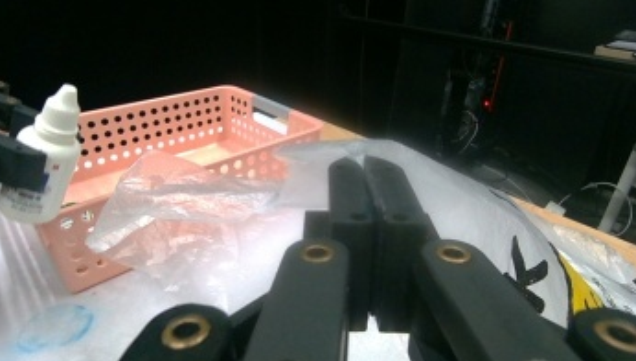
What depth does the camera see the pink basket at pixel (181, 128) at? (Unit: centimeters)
Approx. 55.5 cm.
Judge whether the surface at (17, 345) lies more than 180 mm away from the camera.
Yes.
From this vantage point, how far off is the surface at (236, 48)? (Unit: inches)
Approx. 55.4 in.
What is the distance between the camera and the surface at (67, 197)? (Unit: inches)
Approx. 17.9 in.
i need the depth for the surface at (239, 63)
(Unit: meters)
Approx. 1.446 m.
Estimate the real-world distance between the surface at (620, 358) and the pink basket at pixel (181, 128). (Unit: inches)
Approx. 22.1 in.
